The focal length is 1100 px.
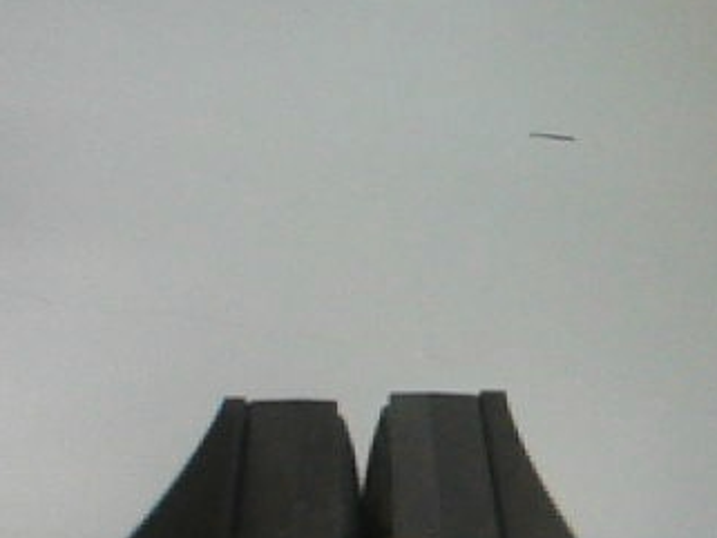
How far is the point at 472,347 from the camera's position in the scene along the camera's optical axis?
1.426 meters

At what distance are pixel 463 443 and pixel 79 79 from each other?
1872 mm

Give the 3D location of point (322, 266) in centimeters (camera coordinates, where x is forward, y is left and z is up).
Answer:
(153.6, 5.0, 0.3)

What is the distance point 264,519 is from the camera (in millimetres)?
111

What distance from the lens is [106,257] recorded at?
1.527 meters

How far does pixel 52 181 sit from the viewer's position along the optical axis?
1.656 metres

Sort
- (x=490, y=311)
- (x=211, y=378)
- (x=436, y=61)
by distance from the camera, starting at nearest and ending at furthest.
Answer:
(x=211, y=378), (x=490, y=311), (x=436, y=61)

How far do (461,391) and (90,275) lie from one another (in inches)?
20.64

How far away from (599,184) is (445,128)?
276 millimetres

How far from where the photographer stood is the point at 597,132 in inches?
72.41

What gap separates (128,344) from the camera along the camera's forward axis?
140.0 centimetres

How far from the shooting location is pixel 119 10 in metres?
2.095

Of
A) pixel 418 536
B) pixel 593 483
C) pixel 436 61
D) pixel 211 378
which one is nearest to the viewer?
pixel 418 536

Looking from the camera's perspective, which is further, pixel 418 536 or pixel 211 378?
pixel 211 378

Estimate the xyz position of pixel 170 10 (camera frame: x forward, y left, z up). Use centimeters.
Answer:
(210.6, 36.4, 50.2)

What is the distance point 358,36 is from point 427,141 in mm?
372

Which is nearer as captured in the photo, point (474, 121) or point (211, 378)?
point (211, 378)

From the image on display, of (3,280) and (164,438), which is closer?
(164,438)

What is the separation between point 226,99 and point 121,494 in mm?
836

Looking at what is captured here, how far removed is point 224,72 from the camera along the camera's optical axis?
193.2cm

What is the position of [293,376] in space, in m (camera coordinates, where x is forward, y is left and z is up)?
(1.371, 0.080, -0.132)

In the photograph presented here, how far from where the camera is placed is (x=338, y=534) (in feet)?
0.362

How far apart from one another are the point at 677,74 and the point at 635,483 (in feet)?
3.247
